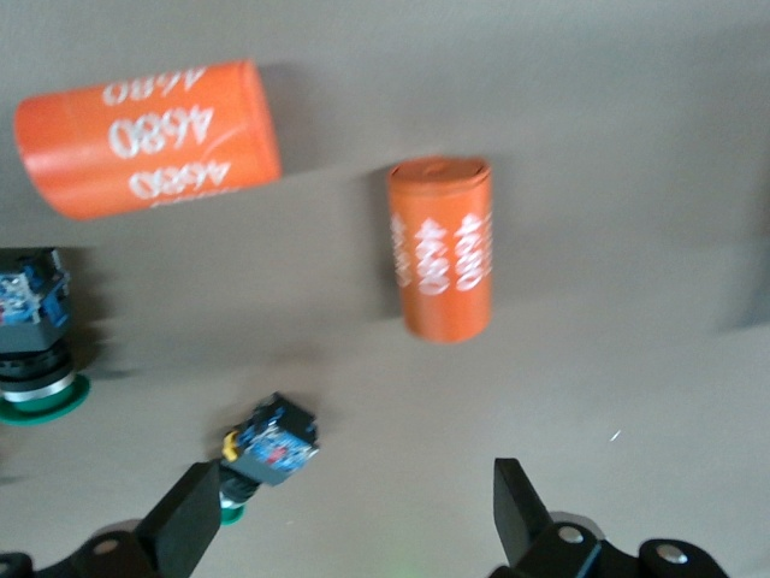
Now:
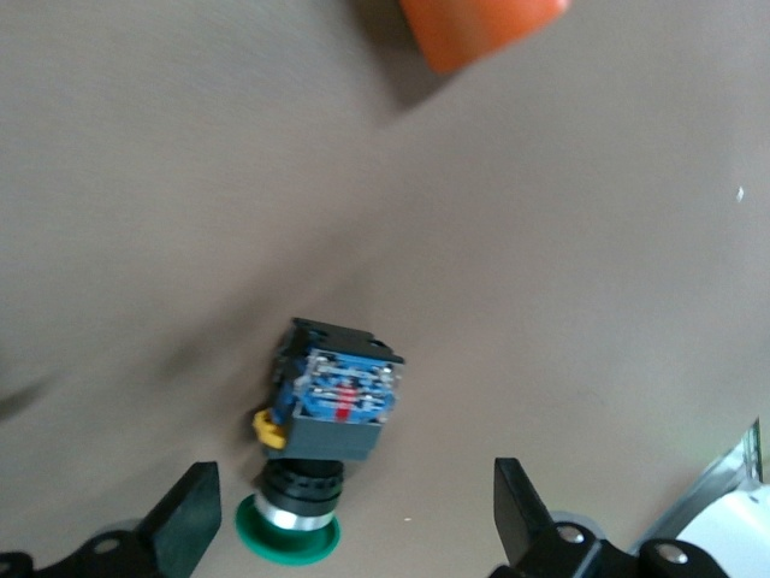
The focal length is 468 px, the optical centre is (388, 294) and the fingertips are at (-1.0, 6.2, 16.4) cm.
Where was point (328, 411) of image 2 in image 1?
[263, 457]
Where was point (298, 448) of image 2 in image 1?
[240, 466]
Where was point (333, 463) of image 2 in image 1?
[255, 480]
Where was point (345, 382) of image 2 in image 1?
[278, 447]
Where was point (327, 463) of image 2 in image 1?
[252, 479]
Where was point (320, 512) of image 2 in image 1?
[237, 501]
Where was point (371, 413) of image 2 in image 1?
[287, 467]
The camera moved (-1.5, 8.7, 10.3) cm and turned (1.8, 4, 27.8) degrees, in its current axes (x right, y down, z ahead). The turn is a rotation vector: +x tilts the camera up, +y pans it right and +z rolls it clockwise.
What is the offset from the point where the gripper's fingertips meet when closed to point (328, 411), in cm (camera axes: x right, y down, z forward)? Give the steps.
Same point in image 1: (263, 457)
Lens distortion: small
Without the rotation = (263, 457) rotated by (-1.8, -4, -27.8) degrees = (324, 524)
Parallax in y = 524 - 411 = 113 px
Pixels from centre = 524 - 294 = 230 px
Depth = (focal length × move down - pixels from centre × move ahead) / parallax = (468 × 8.7 - 230 × 10.3) / 113 = (4071.6 - 2369) / 113 = 1702.6 / 113 = 15.1 cm
Right of the camera = (x - centre x) × depth / focal length = (328 - 388) × 15.1 / 468 = -1.9 cm
Down from the camera = (y - centre y) × depth / focal length = (411 - 294) × 15.1 / 468 = 3.8 cm
Offset = (right, down, depth) - fingertips = (-1.9, 3.8, 15.1) - (-1.0, 6.2, 16.4) = (-0.9, -2.4, -1.3) cm
If I closed now, would that point be between the fingertips? no
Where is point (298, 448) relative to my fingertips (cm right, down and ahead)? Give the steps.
Same point in image 1: (240, 466)
Lens distortion: small
Without the rotation = (240, 466) rotated by (-1.8, -4, -27.8) degrees = (307, 545)
Parallax in y = 545 - 448 = 97 px
Pixels from centre = 545 - 294 = 251 px
Depth = (focal length × move down - pixels from centre × move ahead) / parallax = (468 × 8.7 - 251 × 10.3) / 97 = (4071.6 - 2585.3) / 97 = 1486.3 / 97 = 15.3 cm
Right of the camera = (x - centre x) × depth / focal length = (298 - 388) × 15.3 / 468 = -2.9 cm
Down from the camera = (y - centre y) × depth / focal length = (448 - 294) × 15.3 / 468 = 5.0 cm
Offset = (right, down, depth) - fingertips = (-2.9, 5.0, 15.3) - (-1.0, 6.2, 16.4) = (-1.9, -1.2, -1.1) cm
If I closed now, would that point be between the fingertips? maybe
